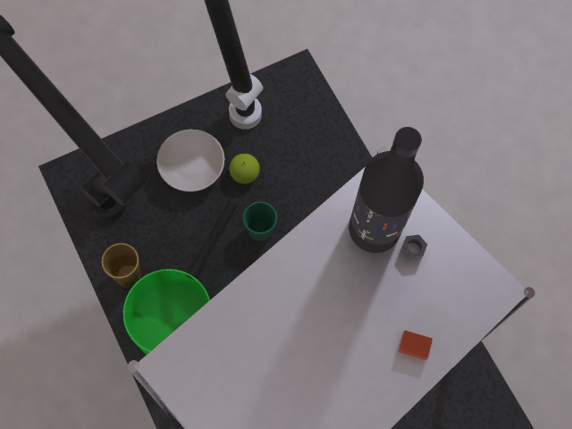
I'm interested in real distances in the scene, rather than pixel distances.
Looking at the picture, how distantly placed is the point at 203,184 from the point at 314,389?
0.769 meters

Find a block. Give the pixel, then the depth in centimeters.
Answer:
[415, 345], 115.1 centimeters

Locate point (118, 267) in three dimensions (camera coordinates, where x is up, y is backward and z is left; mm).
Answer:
(-110, -1748, 346)

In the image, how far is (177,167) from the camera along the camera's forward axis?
1841 millimetres

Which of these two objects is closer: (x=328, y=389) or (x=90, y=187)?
(x=328, y=389)

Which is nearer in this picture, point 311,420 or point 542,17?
point 311,420

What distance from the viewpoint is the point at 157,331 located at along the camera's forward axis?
1.716m

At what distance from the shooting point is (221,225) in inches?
66.15

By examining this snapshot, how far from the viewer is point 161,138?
6.131 ft

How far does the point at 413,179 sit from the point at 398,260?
0.222 meters

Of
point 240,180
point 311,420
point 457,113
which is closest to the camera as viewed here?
point 311,420

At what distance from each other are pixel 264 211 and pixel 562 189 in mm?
1291

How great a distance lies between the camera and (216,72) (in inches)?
109.54

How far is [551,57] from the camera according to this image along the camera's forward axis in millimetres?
2835

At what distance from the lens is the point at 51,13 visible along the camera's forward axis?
9.331 feet

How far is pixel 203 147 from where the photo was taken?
1849 mm

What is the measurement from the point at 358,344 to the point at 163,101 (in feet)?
5.705

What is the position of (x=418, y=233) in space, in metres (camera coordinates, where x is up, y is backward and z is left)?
(-0.028, -1.226, -0.192)
